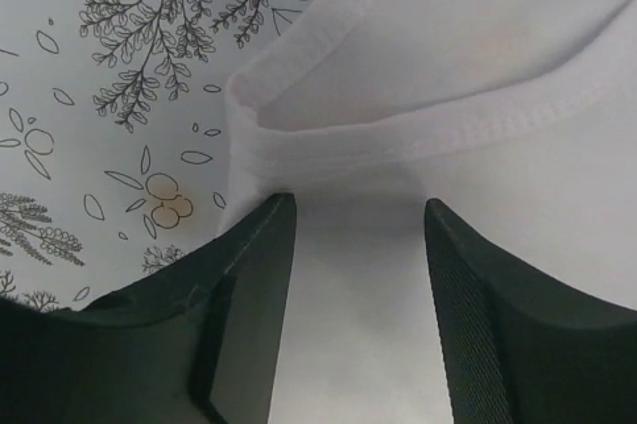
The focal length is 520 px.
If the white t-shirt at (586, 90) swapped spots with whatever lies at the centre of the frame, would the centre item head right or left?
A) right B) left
A
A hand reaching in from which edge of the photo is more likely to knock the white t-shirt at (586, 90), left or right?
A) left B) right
B
